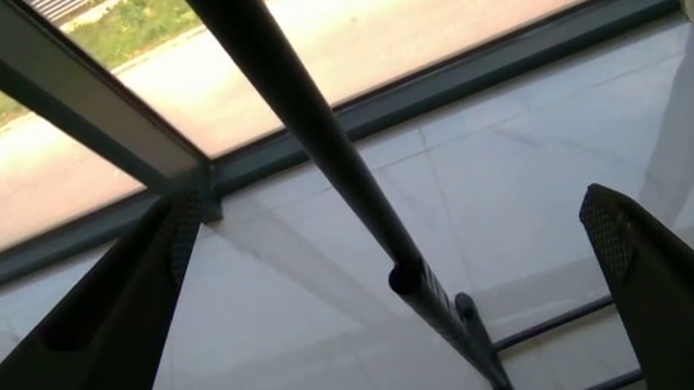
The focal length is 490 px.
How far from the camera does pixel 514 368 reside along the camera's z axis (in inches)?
30.68

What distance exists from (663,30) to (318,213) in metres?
0.68

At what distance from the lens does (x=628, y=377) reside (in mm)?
727

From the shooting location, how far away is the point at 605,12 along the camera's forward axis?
86.2 cm

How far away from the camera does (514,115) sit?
2.867 ft

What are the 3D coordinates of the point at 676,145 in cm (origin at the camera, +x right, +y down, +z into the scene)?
(54.0, -8.0, 80.4)

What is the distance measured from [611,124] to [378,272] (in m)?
0.47

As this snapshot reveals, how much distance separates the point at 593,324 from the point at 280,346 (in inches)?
20.65

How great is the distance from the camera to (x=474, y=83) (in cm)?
87.9

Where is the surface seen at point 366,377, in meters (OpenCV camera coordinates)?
(0.033, 0.310, 0.826)

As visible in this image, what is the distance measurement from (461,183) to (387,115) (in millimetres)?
181

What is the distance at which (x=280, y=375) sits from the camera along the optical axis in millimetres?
862

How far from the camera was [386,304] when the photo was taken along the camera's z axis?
85.5 cm

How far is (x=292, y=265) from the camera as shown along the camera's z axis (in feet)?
2.99

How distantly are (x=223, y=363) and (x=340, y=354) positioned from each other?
22.5cm

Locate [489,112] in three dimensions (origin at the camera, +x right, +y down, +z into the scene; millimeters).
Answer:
(253, -146, 883)

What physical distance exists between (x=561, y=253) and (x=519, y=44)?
1.211ft

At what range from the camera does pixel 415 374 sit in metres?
0.81
